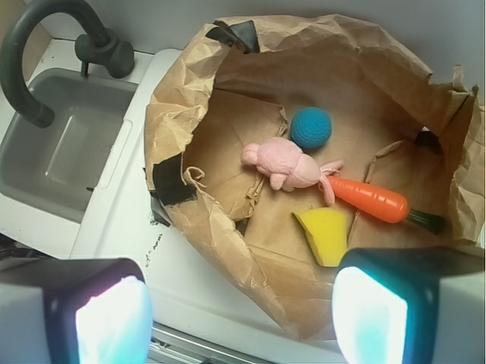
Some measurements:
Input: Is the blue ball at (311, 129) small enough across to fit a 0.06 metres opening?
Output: yes
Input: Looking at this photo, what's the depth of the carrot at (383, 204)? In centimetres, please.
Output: about 22.6 centimetres
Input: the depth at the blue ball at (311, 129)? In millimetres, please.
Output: about 244 millimetres
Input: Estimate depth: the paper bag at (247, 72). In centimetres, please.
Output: about 26.3 centimetres
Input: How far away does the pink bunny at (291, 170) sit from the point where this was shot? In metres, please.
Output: about 0.232 metres
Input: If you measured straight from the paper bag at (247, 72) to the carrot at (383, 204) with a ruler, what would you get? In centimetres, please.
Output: about 18.9 centimetres
